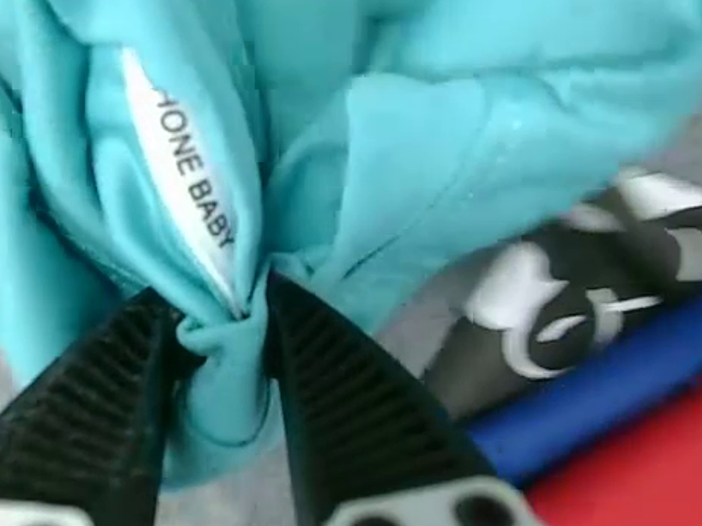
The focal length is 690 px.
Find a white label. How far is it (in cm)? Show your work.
Position in the image: (196, 199)
Endpoints: (160, 192), (211, 168)
Span in the image = √((211 - 160)² + (192 - 168)²) = 56 px
Actual span ≈ 1.0 cm
Distance from the camera = focal length × actual span / span in the image = 690 × 1.0 / 56 = 12.3 cm
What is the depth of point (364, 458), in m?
0.09
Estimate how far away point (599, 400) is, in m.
0.15
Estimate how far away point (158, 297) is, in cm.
12.5
